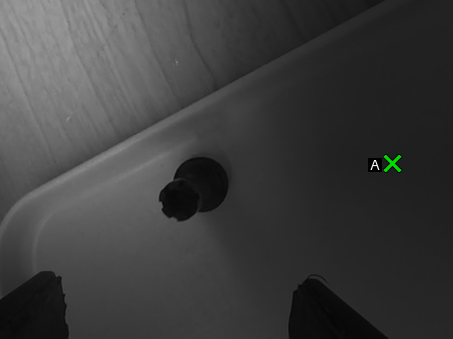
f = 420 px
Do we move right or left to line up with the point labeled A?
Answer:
My answer: right.
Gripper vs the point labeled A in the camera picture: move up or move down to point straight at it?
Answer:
Up, in the image.
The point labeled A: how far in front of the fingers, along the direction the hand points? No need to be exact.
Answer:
Approximately 0.04 metres.
